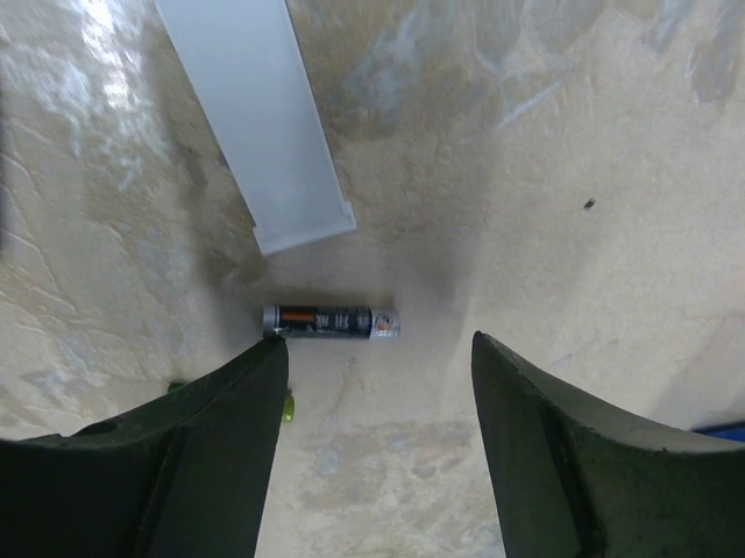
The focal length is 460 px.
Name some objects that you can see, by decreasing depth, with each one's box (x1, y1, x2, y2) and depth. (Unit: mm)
black battery: [263, 305, 400, 339]; 137 mm
gray plastic strip: [157, 0, 356, 253]; 96 mm

